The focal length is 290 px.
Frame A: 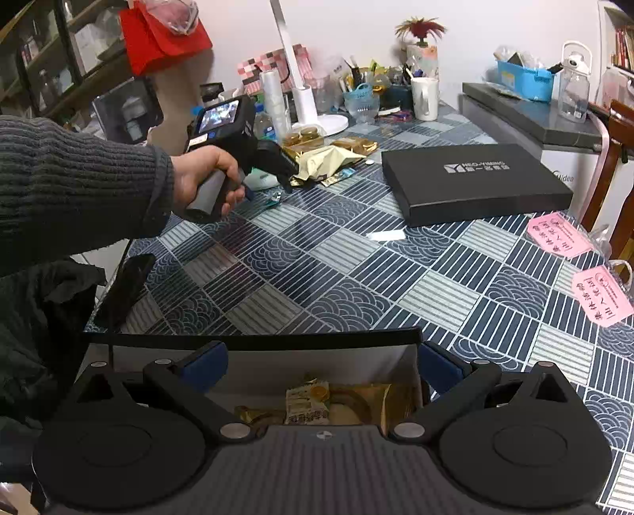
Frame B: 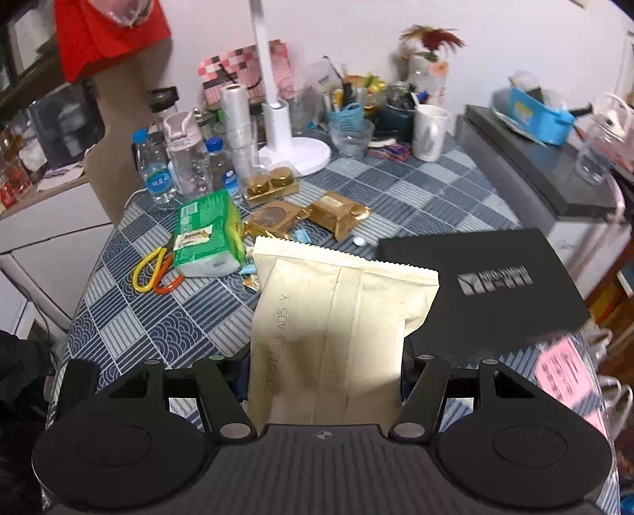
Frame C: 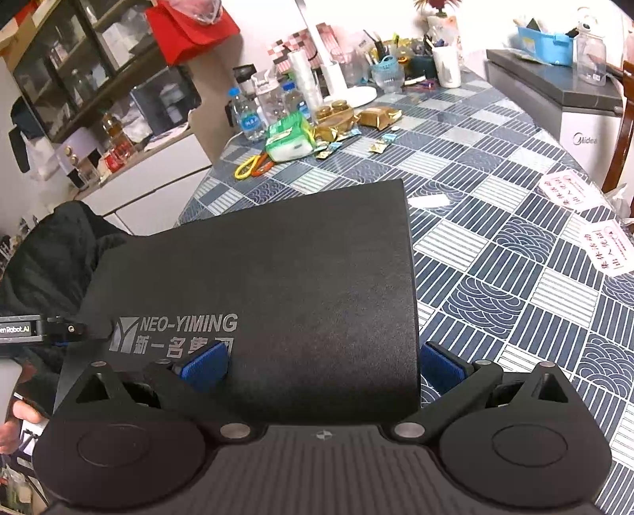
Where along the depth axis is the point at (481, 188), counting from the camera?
0.421 meters.
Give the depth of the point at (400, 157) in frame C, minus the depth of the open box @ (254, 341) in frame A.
0.334 meters.
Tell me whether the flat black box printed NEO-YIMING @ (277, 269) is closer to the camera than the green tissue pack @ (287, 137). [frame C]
Yes.
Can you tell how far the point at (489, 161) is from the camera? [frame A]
0.480 meters.
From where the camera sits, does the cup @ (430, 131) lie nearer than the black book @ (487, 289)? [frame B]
No.
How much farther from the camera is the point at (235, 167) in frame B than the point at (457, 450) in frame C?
0.474 meters.
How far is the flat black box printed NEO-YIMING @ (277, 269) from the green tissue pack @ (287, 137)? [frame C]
0.558 meters.
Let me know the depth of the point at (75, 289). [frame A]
0.478 meters.
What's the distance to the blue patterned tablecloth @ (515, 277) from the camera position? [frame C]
0.309 meters.
